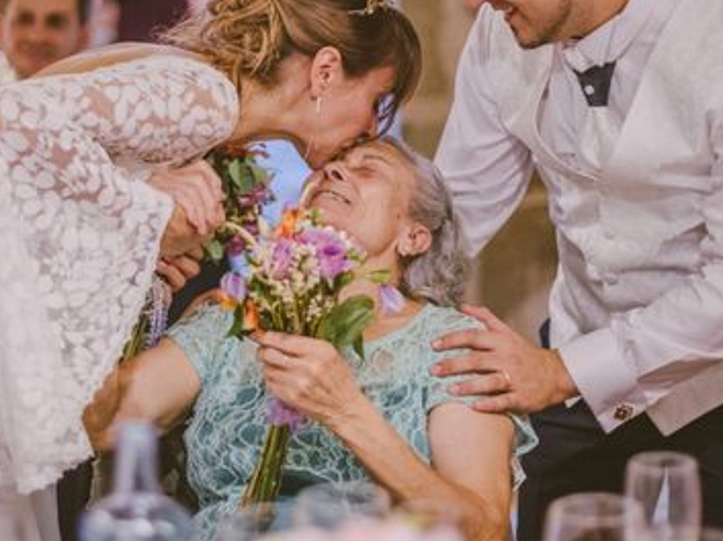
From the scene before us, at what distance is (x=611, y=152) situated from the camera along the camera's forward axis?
295 cm

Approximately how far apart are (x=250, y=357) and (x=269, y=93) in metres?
0.39

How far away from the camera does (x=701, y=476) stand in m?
3.08

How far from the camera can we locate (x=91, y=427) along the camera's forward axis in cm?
248

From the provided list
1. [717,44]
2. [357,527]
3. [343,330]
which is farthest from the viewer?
[717,44]

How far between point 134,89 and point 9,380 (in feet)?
1.35

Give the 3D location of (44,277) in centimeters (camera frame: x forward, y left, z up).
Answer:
(226, 41, -1)

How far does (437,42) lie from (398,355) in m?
1.89

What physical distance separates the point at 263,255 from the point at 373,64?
1.85 feet

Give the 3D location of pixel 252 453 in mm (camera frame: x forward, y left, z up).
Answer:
(2515, 154, -259)

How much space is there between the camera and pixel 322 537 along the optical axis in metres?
1.14

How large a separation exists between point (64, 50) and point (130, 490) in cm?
383

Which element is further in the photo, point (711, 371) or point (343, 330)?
point (711, 371)

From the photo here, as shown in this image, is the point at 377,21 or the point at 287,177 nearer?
the point at 377,21

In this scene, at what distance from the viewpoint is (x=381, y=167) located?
263 centimetres

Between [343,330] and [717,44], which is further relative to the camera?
[717,44]

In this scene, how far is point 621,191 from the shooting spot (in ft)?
9.80

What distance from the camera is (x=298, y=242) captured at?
217 centimetres

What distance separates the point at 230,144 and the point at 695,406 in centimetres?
95

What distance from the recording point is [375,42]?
2617mm

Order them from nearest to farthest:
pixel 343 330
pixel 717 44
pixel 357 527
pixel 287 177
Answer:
1. pixel 357 527
2. pixel 343 330
3. pixel 717 44
4. pixel 287 177

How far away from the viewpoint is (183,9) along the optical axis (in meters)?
9.10

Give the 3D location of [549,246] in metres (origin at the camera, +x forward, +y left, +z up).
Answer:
(4.37, -0.46, 0.06)
